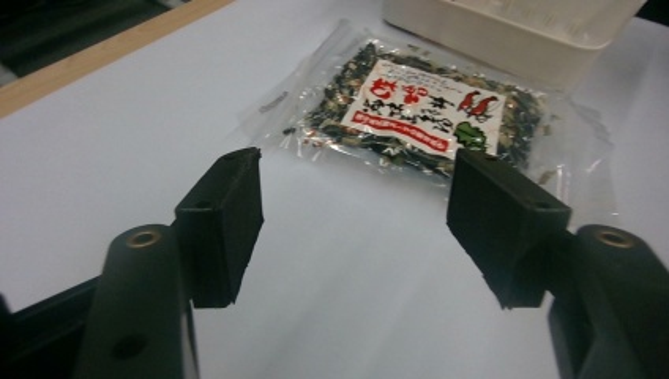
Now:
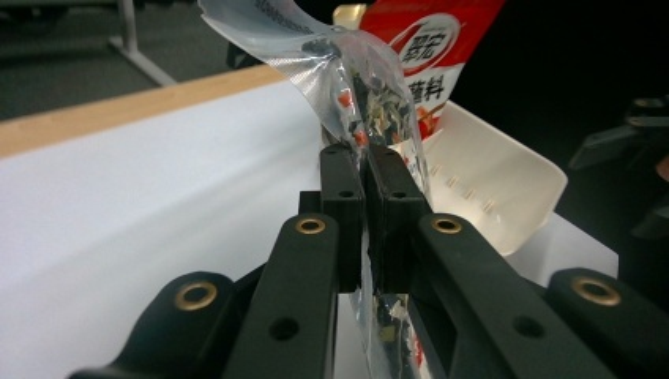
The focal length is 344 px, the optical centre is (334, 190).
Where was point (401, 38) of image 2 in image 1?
out of view
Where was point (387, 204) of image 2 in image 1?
on the gripper
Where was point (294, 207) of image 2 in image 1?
hidden
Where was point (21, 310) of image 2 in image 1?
[177, 155]
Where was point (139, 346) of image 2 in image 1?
on the gripper
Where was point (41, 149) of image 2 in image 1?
[143, 49]
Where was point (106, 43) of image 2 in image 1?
out of view
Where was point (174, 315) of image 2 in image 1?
on the gripper
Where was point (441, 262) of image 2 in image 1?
on the gripper
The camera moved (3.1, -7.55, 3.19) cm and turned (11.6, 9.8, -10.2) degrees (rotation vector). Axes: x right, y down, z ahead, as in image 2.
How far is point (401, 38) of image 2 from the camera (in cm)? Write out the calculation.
In image 1: out of view, so can't triangulate
Depth ≈ 28.7 cm
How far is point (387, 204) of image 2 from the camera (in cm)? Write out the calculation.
In image 1: it moves with the camera, so can't triangulate
Depth ≈ 8.6 cm
